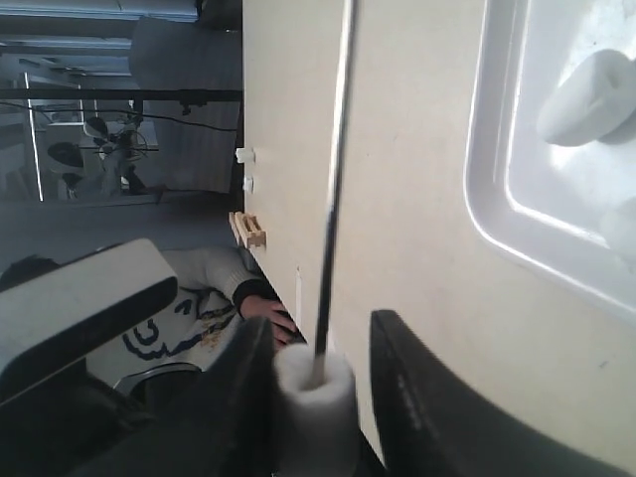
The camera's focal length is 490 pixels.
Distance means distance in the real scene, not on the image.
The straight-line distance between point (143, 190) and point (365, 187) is 203.4 cm.
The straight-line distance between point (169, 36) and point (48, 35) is 233.4 cm.
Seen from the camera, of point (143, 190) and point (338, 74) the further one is point (143, 190).
